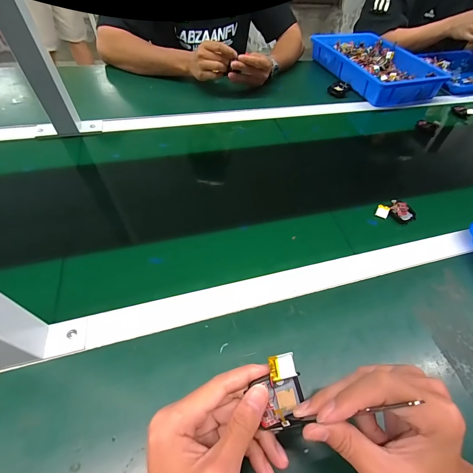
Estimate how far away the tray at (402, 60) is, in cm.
85.3
